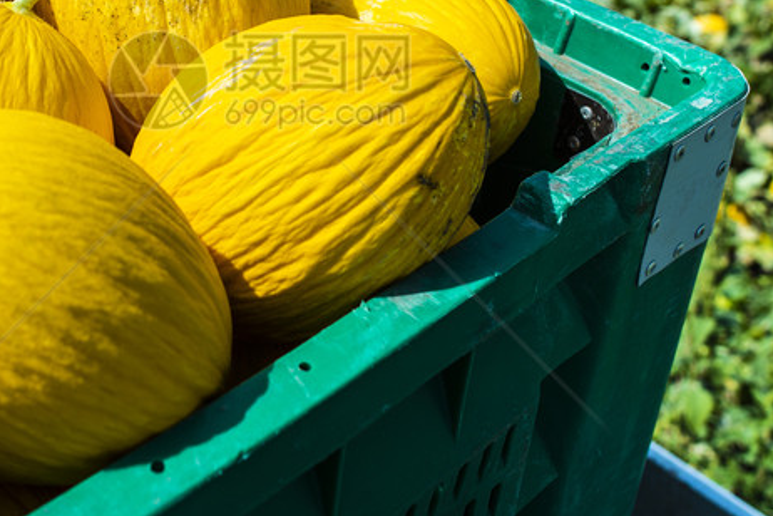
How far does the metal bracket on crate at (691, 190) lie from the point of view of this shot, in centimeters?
Relative to the camera, the metal bracket on crate at (691, 190) sits at a depth of 82.4 centimeters.
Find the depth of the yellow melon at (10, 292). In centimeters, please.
In this image, the depth of the yellow melon at (10, 292) is roughly 61.6 centimeters.
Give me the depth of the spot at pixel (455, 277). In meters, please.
The spot at pixel (455, 277) has a depth from the camera of 0.710 meters.
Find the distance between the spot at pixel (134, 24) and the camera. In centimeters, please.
The distance between the lens and the spot at pixel (134, 24) is 80.4 centimeters.
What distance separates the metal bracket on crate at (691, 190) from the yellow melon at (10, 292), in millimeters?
The 3D distance between the metal bracket on crate at (691, 190) and the yellow melon at (10, 292) comes to 435 millimeters.
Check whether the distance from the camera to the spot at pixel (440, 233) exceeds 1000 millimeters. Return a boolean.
False
